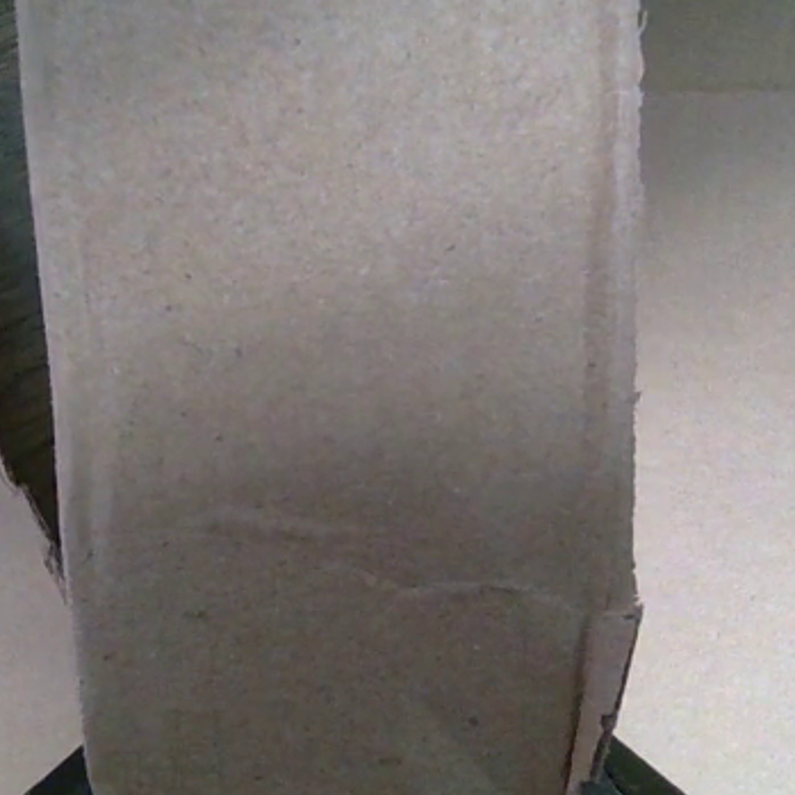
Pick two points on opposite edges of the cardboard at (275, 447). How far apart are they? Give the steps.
Physical size ≈ 4.6 cm
Edges: (58, 447), (629, 447)
Size in pixels = 629 - 58 = 571 px
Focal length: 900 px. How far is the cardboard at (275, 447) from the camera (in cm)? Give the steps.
Depth = focal length × physical size / size in pixels = 900 × 4.6 / 571 = 7.3 cm
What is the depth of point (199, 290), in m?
0.067
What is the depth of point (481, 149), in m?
0.067
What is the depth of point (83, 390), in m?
0.068
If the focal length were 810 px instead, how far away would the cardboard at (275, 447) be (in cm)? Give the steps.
Depth = focal length × physical size / size in pixels = 810 × 4.6 / 571 = 6.5 cm
